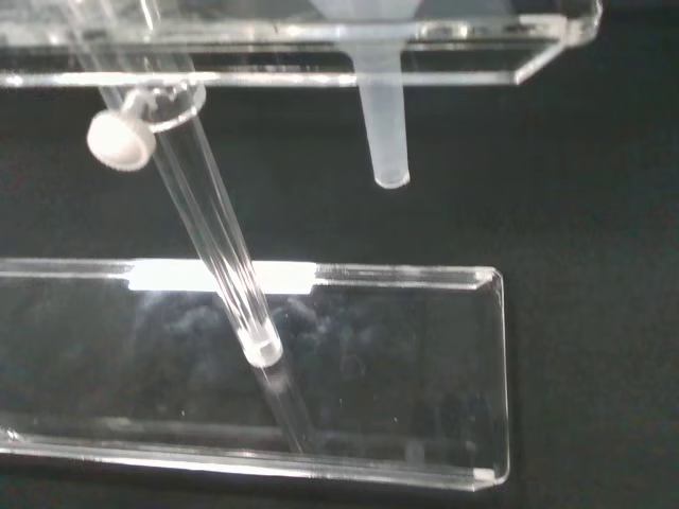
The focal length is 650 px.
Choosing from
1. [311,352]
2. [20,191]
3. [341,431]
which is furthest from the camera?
[20,191]

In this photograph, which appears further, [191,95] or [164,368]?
[164,368]

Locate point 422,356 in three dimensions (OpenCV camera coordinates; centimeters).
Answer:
(3.3, 4.2, 26.9)

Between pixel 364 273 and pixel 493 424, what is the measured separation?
0.297 ft

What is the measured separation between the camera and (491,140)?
349mm

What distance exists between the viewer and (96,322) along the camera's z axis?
299mm

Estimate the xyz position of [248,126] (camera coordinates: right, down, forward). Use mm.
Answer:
(-55, -76, 381)

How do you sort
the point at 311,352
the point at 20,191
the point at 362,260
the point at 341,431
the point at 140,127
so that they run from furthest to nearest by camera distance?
the point at 20,191, the point at 362,260, the point at 311,352, the point at 341,431, the point at 140,127

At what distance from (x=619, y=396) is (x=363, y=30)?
0.650 feet

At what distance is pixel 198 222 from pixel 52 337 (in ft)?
0.45

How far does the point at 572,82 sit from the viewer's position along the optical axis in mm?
371

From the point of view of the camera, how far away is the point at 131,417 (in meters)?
0.27

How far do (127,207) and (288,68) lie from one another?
0.26 metres

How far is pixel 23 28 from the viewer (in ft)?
0.40

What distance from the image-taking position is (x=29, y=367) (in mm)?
288

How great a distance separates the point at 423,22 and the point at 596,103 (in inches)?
11.21

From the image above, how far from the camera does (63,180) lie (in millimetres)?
368

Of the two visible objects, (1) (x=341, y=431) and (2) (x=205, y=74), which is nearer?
(2) (x=205, y=74)

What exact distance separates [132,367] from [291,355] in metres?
0.07

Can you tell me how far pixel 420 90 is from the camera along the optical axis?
38.4cm

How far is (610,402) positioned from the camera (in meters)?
0.25

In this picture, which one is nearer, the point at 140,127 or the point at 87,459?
the point at 140,127

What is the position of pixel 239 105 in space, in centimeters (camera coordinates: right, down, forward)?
(-6.3, -9.1, 39.5)
